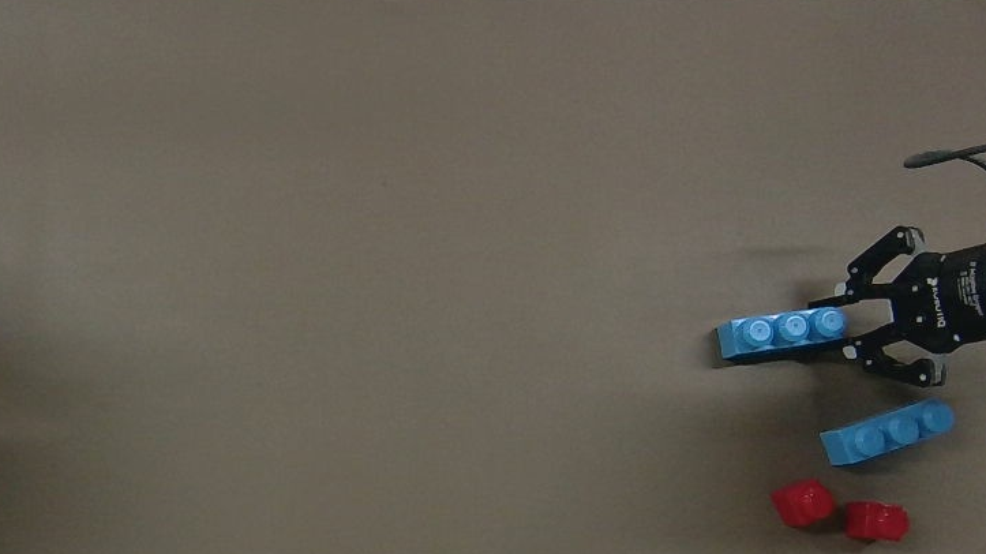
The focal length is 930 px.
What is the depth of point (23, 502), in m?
0.846
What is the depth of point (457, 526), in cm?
84.5
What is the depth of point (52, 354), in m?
0.867
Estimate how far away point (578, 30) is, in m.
0.894
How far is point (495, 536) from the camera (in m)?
0.843
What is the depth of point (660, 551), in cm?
84.4
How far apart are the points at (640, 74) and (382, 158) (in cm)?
25.9
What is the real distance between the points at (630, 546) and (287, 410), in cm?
33.5
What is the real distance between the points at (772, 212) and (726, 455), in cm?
23.4
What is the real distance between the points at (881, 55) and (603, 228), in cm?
31.7
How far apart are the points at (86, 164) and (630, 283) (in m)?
0.524
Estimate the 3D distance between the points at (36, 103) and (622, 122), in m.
0.557
